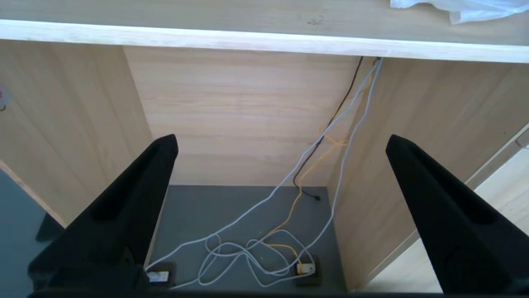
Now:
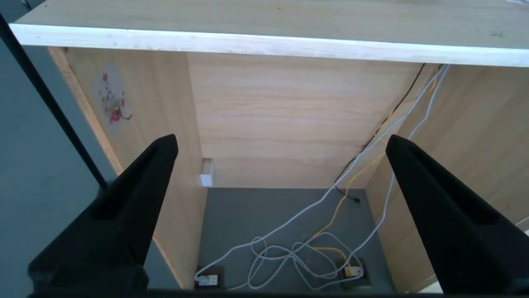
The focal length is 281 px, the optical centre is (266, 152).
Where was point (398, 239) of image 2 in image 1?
[349, 237]
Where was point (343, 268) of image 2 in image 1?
[294, 265]
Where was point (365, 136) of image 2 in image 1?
[317, 133]
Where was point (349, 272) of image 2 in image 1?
[300, 269]
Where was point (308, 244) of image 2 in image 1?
[263, 241]
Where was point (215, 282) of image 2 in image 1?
[165, 279]
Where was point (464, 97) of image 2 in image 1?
[395, 92]
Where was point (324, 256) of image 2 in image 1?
[277, 253]
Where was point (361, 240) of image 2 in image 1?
[317, 238]
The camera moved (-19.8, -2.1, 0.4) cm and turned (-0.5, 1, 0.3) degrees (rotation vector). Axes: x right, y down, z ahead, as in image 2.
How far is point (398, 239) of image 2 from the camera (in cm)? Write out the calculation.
In image 1: (349, 237)
Lens distortion: small
Corrected for the turn = (349, 237) rotated by (0.5, -1, -0.3) degrees = (344, 233)
Shift in x = 344 - 398 = -54 px
Pixels from centre = 344 - 266 = 78 px
Depth = (focal length × move right - pixels from centre × move ahead) / shift = (281 × (-19.8) - 78 × 0.4) / (-54) = (-5563.8 - 31.2) / (-54) = -5595 / (-54) = 103.6 cm
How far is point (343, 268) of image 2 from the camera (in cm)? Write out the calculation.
In image 1: (294, 265)
Lens distortion: small
Corrected for the turn = (294, 265) rotated by (0.5, -1, -0.3) degrees = (290, 262)
Shift in x = 290 - 343 = -53 px
Pixels from centre = 290 - 266 = 24 px
Depth = (focal length × move right - pixels from centre × move ahead) / shift = (281 × (-19.8) - 24 × 0.4) / (-53) = (-5563.8 - 9.6) / (-53) = -5573.4 / (-53) = 105.2 cm
